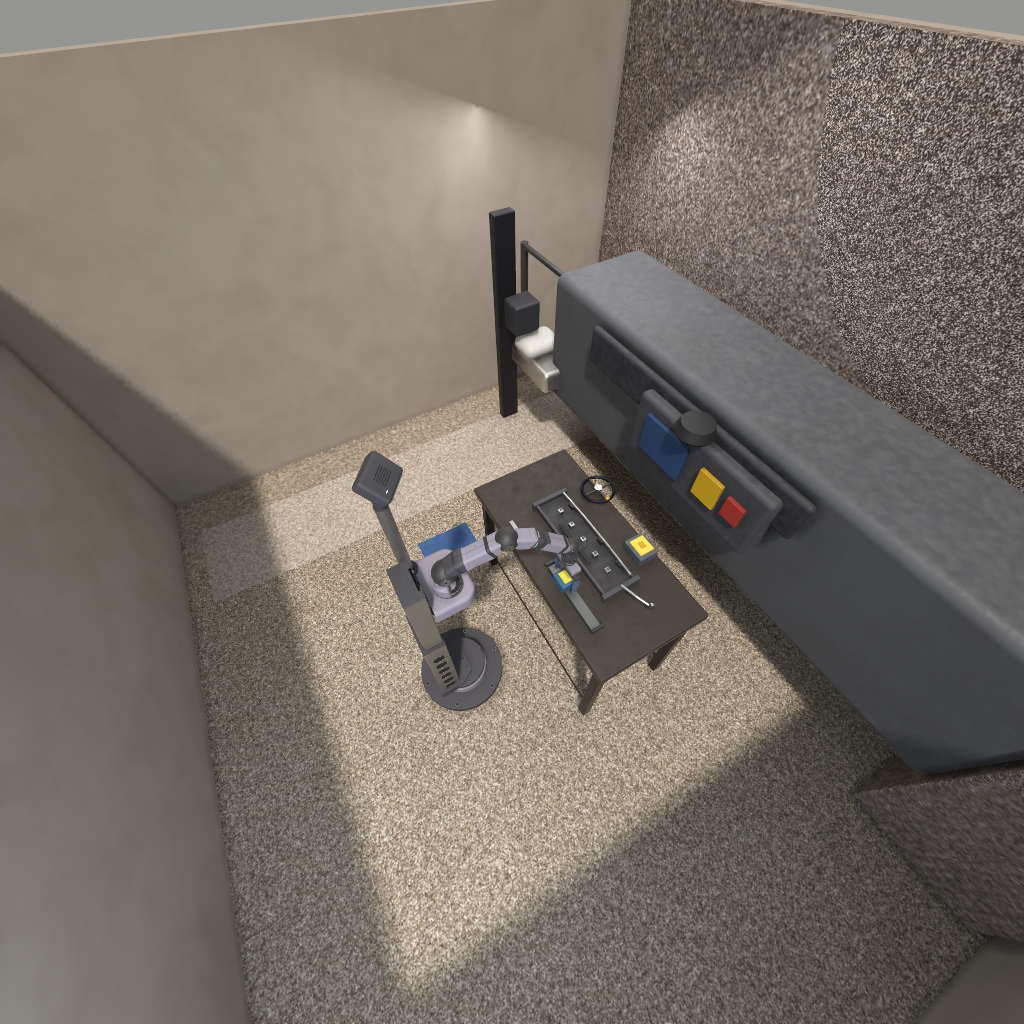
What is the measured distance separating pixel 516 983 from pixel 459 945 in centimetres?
27.9

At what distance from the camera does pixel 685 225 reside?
114.98 inches

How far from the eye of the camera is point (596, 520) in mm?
2364

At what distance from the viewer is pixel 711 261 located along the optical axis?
2.862 meters

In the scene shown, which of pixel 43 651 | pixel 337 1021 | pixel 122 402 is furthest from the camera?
pixel 122 402

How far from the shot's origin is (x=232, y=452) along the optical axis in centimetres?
339.9

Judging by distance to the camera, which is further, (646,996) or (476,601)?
(476,601)

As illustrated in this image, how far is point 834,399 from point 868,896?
2.281 metres

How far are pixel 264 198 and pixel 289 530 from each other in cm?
205.2

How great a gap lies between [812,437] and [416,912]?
2.756 metres

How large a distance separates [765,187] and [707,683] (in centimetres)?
273.3

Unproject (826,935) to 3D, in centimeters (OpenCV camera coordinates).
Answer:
(139.2, 187.4, 200.7)

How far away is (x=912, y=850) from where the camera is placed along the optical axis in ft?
6.878

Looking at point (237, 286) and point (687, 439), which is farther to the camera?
point (237, 286)

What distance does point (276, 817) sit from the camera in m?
2.306

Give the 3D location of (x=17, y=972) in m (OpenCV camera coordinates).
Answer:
(-1.300, 1.211, 1.193)

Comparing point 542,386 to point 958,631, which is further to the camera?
point 542,386

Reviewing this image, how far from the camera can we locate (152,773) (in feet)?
6.530

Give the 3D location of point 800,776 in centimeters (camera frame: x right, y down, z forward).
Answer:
(150.2, 137.7, 236.2)

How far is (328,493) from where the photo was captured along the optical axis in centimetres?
352.9

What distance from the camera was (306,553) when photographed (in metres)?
3.214

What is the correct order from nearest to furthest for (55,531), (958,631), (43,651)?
(958,631) < (43,651) < (55,531)

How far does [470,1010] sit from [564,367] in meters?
3.371
